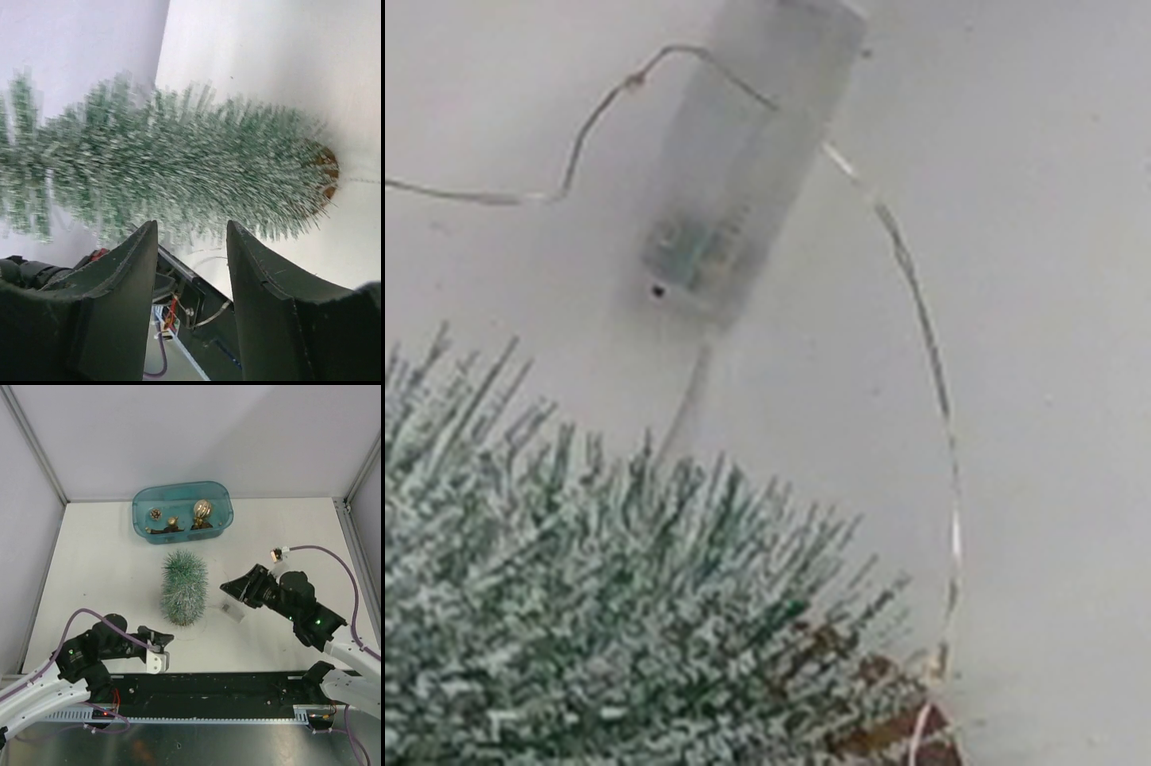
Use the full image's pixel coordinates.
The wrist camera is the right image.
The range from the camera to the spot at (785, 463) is 357 millimetres.
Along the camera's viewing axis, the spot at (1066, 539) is 303 millimetres out.
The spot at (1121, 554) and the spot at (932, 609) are 46 millimetres apart.
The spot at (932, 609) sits 321 millimetres from the camera.
